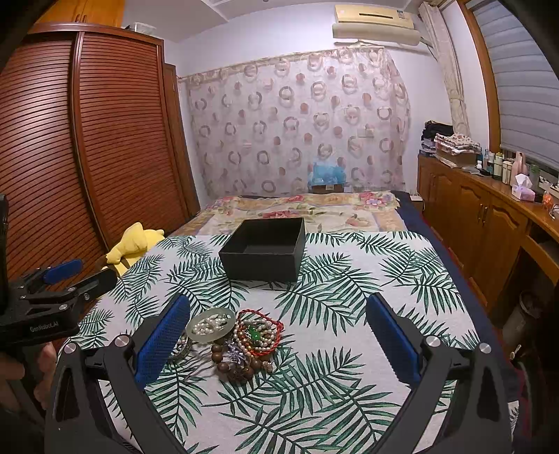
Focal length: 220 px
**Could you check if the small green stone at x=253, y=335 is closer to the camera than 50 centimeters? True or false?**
True.

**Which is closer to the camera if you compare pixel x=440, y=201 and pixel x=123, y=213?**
That's pixel x=123, y=213.

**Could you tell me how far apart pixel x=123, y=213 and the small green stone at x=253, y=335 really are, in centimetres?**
107 centimeters or so.

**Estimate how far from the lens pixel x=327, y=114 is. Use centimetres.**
It's 183 centimeters away.

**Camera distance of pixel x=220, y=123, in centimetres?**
About 204 centimeters.

